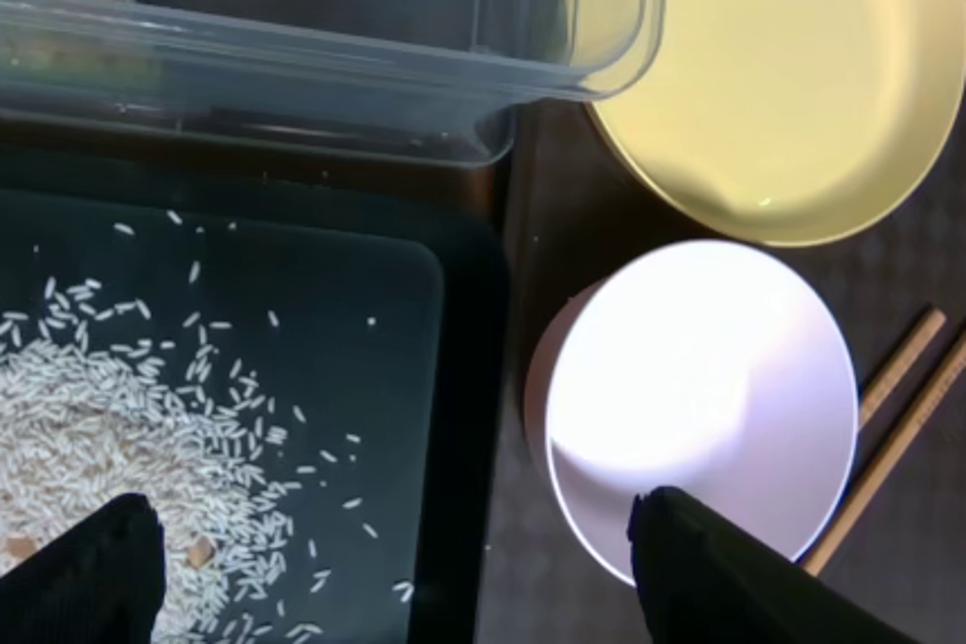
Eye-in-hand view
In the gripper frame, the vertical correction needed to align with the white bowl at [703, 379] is 9.3 cm down.
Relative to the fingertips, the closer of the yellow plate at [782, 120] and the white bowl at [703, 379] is the white bowl.
